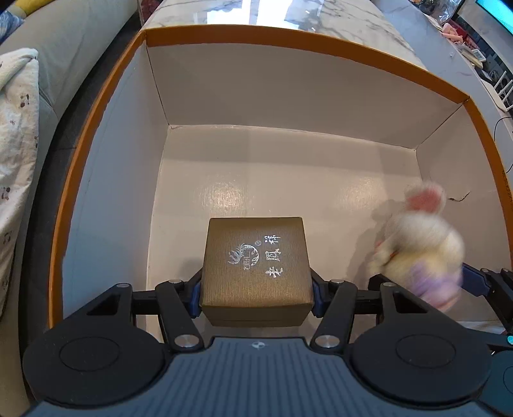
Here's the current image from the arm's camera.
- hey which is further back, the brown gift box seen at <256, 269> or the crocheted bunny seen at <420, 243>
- the crocheted bunny
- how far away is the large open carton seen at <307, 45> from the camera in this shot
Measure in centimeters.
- 12.7 cm
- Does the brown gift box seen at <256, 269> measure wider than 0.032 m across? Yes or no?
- yes
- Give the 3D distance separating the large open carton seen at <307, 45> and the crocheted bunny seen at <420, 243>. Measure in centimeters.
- 15.0 cm
